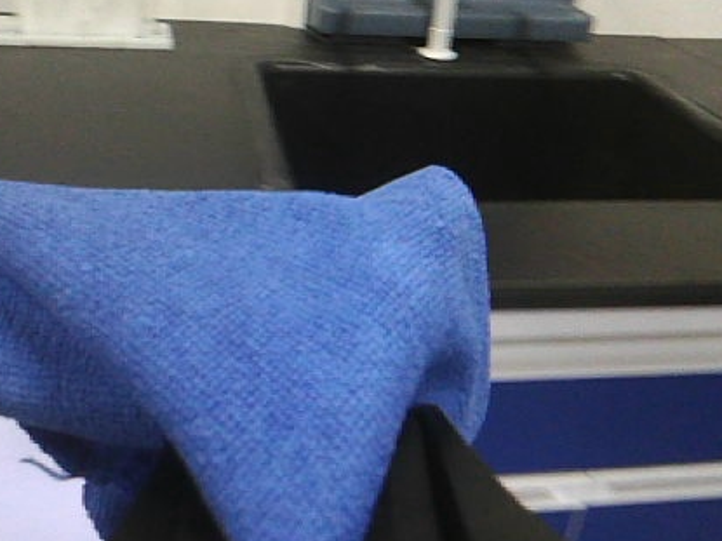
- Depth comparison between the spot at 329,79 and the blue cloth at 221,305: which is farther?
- The spot at 329,79
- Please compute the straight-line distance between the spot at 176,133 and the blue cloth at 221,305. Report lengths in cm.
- 75.0cm
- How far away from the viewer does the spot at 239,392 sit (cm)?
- 9.7cm
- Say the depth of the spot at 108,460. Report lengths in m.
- 0.122m
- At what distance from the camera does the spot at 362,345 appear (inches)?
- 4.2in
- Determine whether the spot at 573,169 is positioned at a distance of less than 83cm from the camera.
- No
